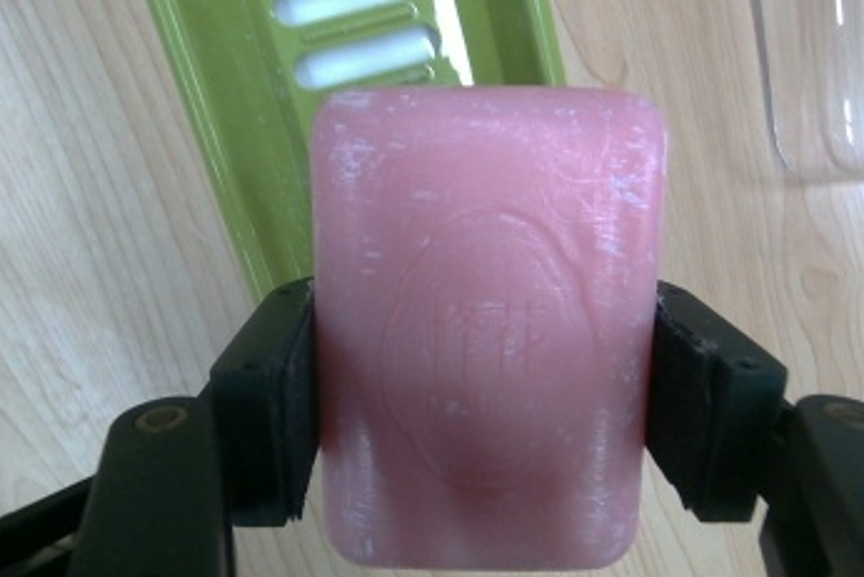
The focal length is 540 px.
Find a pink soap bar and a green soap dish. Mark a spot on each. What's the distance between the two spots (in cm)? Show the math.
Pink soap bar: pixel (485, 186), depth ≈ 7.3 cm
Green soap dish: pixel (263, 53), depth ≈ 14.9 cm
Difference across the image ≈ 7.6 cm
Depth difference = 14.9 − 7.3 = 7.6 cm
Total distance = √(difference across the image² + depth difference²) = √(7.6² + 7.6²) = 10.7 cm
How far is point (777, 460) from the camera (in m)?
0.07
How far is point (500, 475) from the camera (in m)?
0.08
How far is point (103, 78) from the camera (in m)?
0.16
